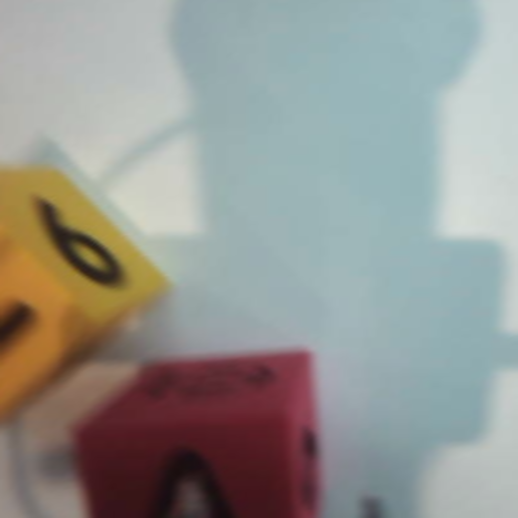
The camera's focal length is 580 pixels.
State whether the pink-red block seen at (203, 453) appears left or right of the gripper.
To line up with the pink-red block seen at (203, 453), the gripper must shift left.
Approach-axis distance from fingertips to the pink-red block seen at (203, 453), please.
Only counting the approach direction, the pink-red block seen at (203, 453) is forward of the fingertip plane by 2.7 centimeters.
